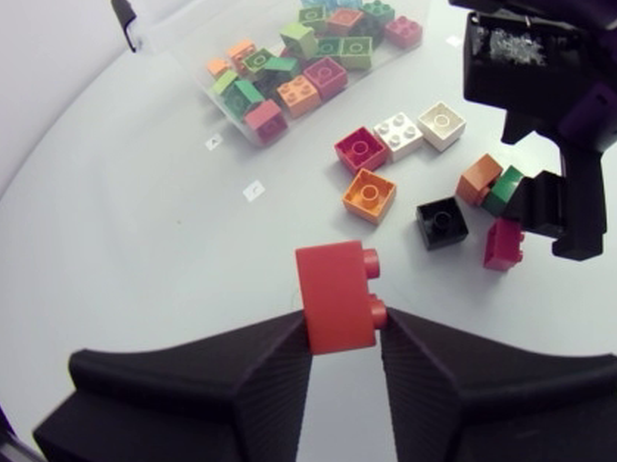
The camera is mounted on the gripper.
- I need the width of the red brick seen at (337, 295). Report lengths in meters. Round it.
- 0.02 m
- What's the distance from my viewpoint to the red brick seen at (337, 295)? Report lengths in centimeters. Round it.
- 9 cm
